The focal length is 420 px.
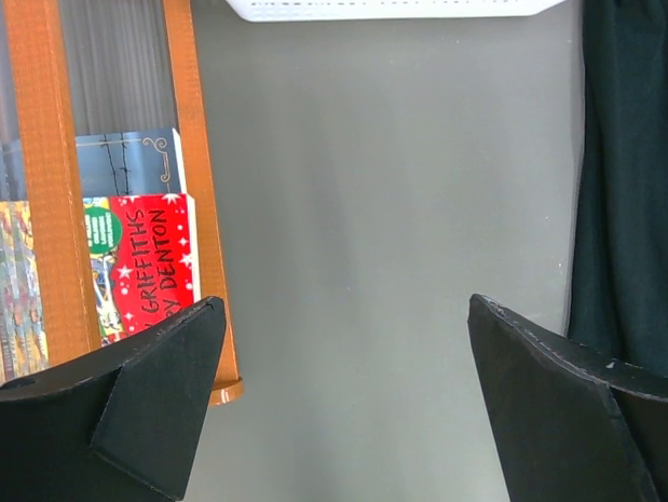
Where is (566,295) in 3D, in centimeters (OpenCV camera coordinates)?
(21.3, 4.1, 38.0)

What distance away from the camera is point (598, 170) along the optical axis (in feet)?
1.238

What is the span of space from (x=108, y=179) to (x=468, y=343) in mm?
314

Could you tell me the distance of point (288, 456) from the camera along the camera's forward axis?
34.8cm

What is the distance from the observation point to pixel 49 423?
0.209 feet

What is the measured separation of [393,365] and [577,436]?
29.0 centimetres

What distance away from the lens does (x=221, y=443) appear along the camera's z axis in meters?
0.342

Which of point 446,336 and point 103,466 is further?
point 446,336

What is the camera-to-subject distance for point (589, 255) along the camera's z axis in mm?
374

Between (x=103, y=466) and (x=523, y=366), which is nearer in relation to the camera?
(x=103, y=466)

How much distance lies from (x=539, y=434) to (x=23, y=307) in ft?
0.983

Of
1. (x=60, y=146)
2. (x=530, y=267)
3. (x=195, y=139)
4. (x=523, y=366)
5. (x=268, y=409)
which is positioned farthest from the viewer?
(x=530, y=267)

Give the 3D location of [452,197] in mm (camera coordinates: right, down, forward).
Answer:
(105, -48, 369)

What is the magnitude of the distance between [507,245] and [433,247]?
7.0cm

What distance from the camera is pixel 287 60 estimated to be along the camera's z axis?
35.5 cm

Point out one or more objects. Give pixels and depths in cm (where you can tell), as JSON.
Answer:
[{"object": "white basket", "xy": [391, 4]}, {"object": "wooden rack", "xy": [198, 154], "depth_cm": 31.7}, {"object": "black shirt", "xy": [628, 187], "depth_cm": 37.1}]

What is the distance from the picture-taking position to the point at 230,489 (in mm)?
342

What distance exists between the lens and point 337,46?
360 millimetres
